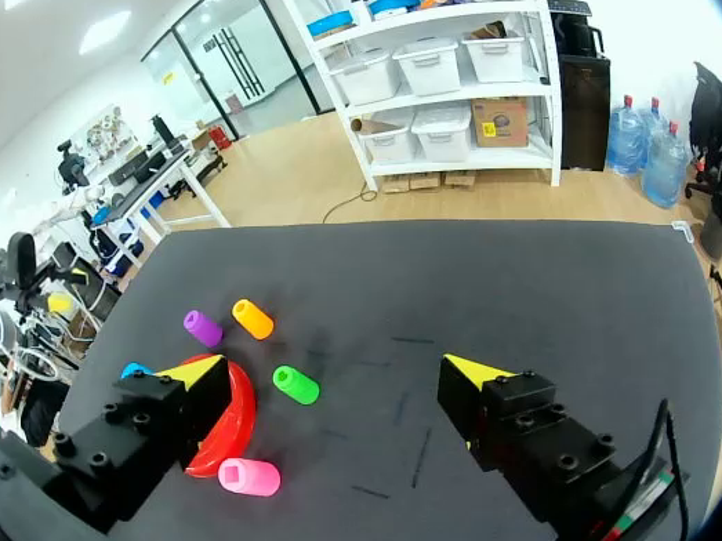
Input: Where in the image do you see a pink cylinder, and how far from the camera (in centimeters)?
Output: x=251, y=479, 19.9 cm
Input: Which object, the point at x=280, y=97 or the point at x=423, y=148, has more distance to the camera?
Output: The point at x=280, y=97
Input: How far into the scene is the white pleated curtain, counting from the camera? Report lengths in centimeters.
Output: Not in the image
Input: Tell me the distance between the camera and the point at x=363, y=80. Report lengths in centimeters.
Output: Approx. 118.1 cm
